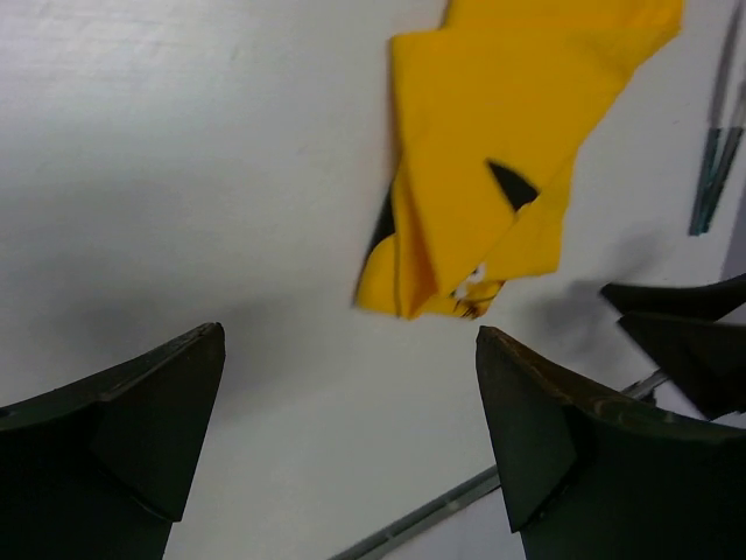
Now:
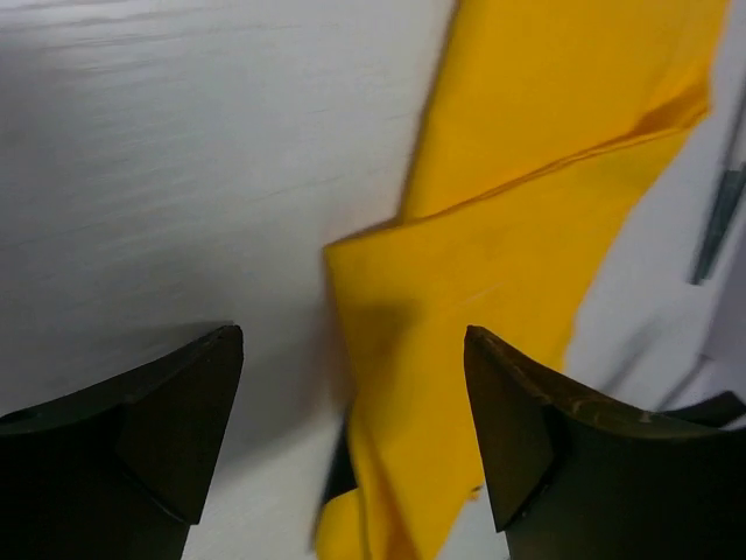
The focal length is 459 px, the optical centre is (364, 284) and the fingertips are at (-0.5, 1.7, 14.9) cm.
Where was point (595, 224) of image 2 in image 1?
[582, 94]
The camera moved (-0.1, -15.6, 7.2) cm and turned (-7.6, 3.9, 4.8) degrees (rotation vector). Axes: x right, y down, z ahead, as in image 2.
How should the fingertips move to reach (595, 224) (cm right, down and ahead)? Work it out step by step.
Match in image 1: (582, 94)
Lens distortion: small
Corrected for the turn = (582, 94) rotated by (7.6, -3.9, -4.8) degrees = (539, 8)
Parallax in y = 8 - 224 = -216 px
Pixels from centre = 8 - 284 = -276 px
Depth = (focal length * move down - pixels from centre * move ahead) / parallax = (459 * (-15.6) - (-276) * 7.2) / (-216) = (-7160.4 - (-1987.2)) / (-216) = -5173.2 / (-216) = 23.9 cm
Right of the camera = (x - centre x) * depth / focal length = (595 - 364) * 23.9 / 459 = 12.0 cm
Down from the camera = (y - centre y) * depth / focal length = (224 - 284) * 23.9 / 459 = -3.1 cm
From the fingertips = (right, down, depth) - fingertips = (12.0, -3.1, 23.9) - (-0.5, 1.7, 14.9) = (12.5, -4.8, 9.0) cm
Would the fingertips close on that exact spot? no
